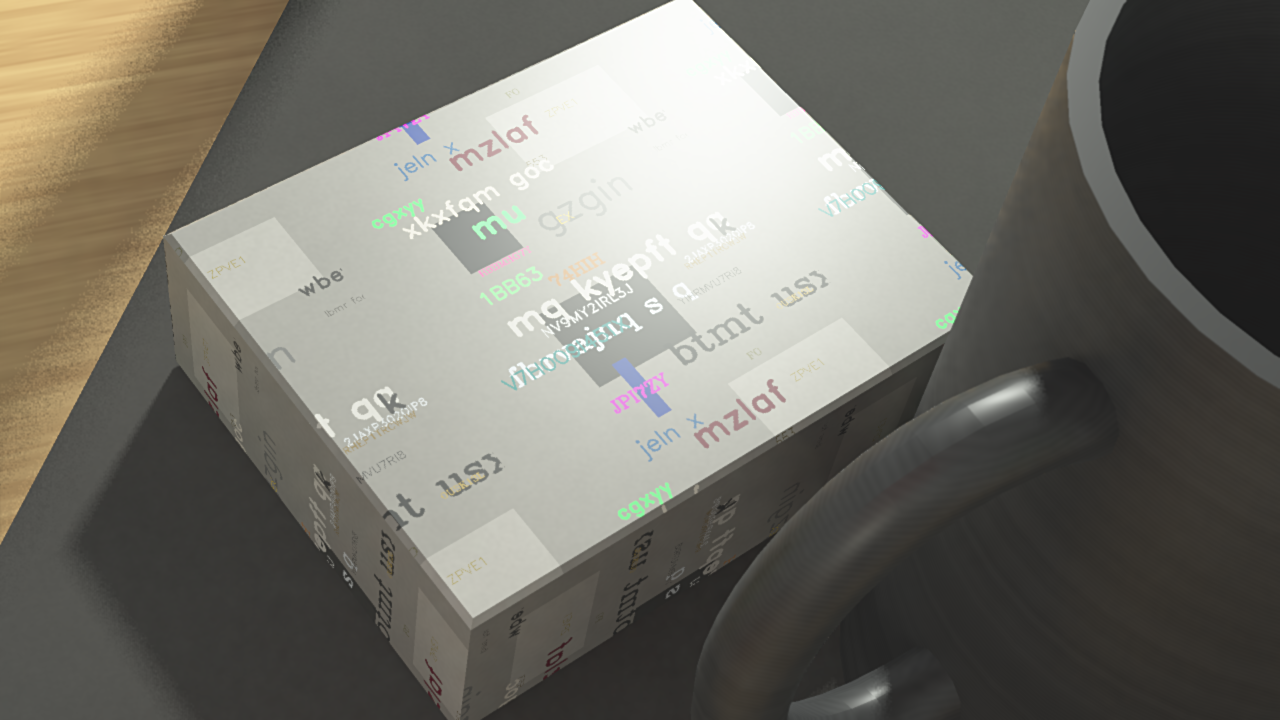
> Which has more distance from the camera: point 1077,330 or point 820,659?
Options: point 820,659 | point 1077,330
point 820,659
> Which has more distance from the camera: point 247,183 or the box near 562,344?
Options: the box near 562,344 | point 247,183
point 247,183
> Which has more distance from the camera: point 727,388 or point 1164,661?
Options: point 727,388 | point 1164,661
point 727,388
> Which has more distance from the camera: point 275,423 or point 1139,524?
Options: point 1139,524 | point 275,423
point 275,423
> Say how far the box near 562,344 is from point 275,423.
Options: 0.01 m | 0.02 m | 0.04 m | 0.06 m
0.04 m
